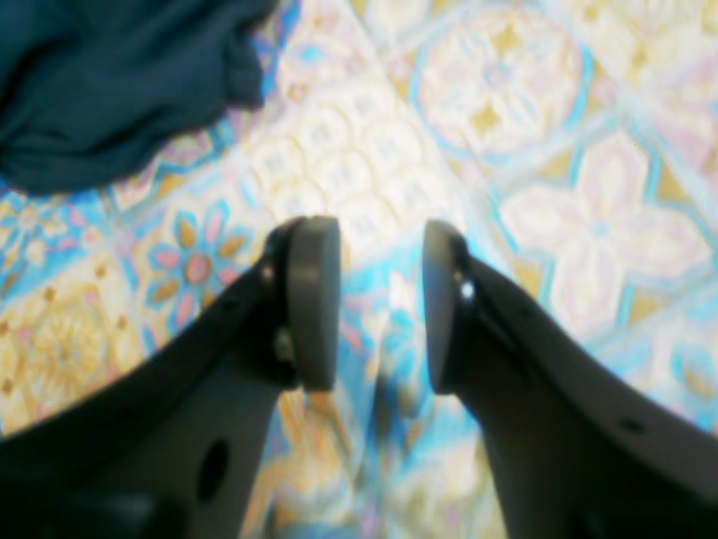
> how far away is the spot at (487, 245) from the camera in this shot
[metres] Return JSON.
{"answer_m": 0.191}
> Distance of the spot at (29, 227) from the lens (metres)? Return JSON.
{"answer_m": 0.250}
> Looking at this photo, what's the depth of the spot at (141, 67) (metres)? Return JSON.
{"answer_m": 0.223}
> At what distance from the camera does the spot at (161, 198) appear (metres)? Return JSON.
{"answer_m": 0.234}
> How much distance lies between the spot at (141, 67) and the spot at (506, 252), point to point (metres)? Return JSON.
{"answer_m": 0.213}
> I want to know how far the spot at (506, 252) is from the camera. [metres] Return JSON.
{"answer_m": 0.188}
> Judge whether the spot at (91, 73) lies more than 0.47 meters away from the camera. Return JSON.
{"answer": false}
